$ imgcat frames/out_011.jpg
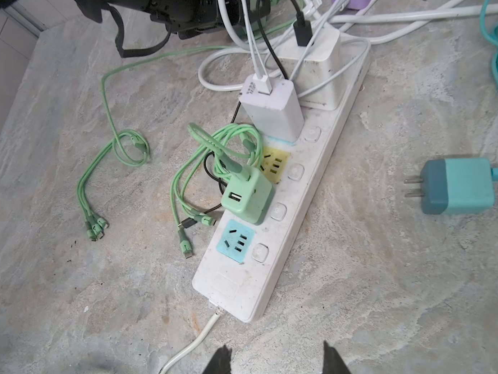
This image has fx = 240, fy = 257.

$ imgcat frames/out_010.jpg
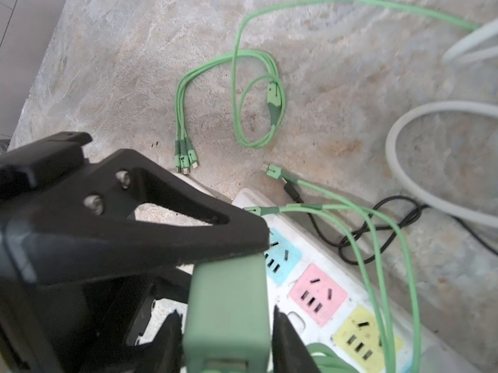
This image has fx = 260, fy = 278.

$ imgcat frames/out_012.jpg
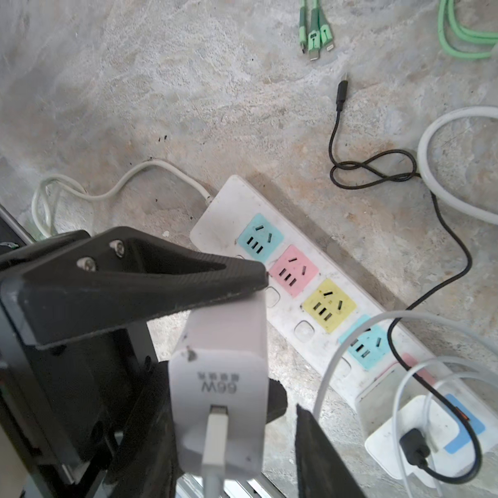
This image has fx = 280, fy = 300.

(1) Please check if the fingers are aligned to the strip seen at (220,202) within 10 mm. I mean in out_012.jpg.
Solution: no
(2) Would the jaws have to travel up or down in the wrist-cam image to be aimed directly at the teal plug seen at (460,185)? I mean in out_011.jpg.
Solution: up
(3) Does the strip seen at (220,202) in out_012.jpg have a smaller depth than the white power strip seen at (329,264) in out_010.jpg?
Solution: no
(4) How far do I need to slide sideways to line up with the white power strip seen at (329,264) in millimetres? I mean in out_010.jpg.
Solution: 84 mm to the right
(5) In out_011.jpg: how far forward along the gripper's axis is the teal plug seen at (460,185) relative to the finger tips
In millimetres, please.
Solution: 127 mm
